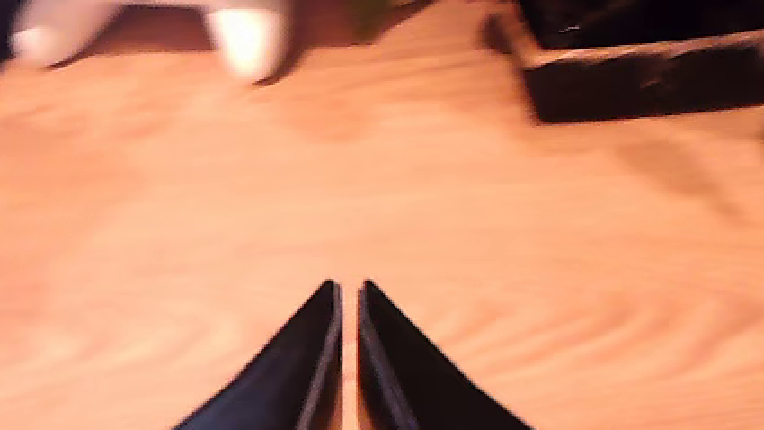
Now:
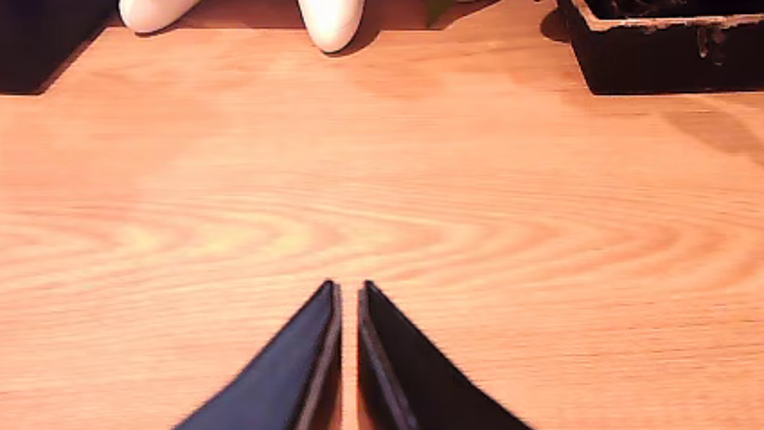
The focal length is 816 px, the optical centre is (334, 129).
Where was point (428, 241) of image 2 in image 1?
hidden
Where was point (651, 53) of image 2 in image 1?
[597, 82]
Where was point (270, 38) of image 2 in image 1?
[187, 65]
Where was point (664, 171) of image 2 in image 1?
[615, 222]
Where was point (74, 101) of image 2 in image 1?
out of view
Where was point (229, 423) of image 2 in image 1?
on the gripper
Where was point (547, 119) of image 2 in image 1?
[490, 160]
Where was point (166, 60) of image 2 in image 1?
[77, 101]
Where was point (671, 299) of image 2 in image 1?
[628, 391]
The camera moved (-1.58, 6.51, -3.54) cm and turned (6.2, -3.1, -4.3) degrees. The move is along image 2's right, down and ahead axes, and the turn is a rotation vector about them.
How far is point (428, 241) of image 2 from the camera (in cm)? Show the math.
Same point in image 1: hidden, so can't triangulate
Depth by eye ≈ 33.5 cm
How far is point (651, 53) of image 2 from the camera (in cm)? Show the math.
Same point in image 1: (597, 82)
Lens distortion: small
Corrected for the turn = (597, 82) rotated by (-6.2, 3.1, 4.3) degrees = (646, 192)
Disparity in y = 192 - 53 = 139 px
Pixels from centre = 192 - 129 = 63 px
Depth = (focal length · move down - pixels from centre · move ahead) / disparity = (816 · 6.51 - 63 · (-3.54)) / 139 = (5312.16 - (-223.02)) / 139 = 5535.18 / 139 = 39.8 cm
